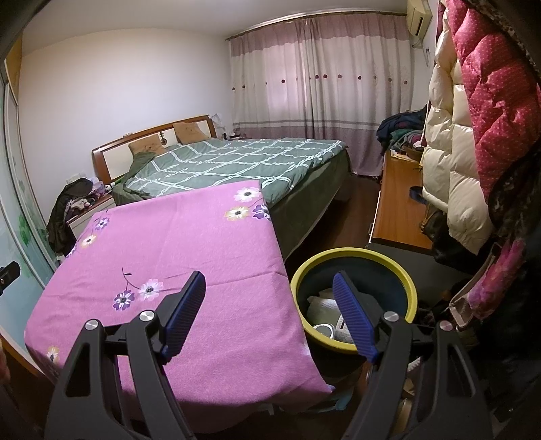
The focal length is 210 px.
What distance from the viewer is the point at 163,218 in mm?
518

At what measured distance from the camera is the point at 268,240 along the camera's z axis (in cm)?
39.8

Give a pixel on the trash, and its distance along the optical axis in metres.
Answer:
(324,311), 0.396 metres

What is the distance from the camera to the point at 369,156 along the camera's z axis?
2.56 meters

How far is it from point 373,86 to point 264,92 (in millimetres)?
1740

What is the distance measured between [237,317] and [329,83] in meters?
3.13

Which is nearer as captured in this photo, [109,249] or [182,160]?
[109,249]

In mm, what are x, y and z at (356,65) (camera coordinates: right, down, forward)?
(1208, -2121, 2060)

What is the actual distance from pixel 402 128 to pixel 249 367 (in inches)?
92.32

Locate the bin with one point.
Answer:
(410,287)

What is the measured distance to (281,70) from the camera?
8.645 ft

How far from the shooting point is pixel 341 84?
7.597ft

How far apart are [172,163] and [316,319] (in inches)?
85.87

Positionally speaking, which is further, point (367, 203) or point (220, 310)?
point (367, 203)

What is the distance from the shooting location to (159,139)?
2.27 meters

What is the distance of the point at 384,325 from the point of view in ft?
0.22

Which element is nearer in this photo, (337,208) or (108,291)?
(108,291)

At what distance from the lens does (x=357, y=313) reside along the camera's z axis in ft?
0.26

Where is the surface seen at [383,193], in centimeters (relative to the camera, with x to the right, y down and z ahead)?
(58.1, -14.0, 93.4)
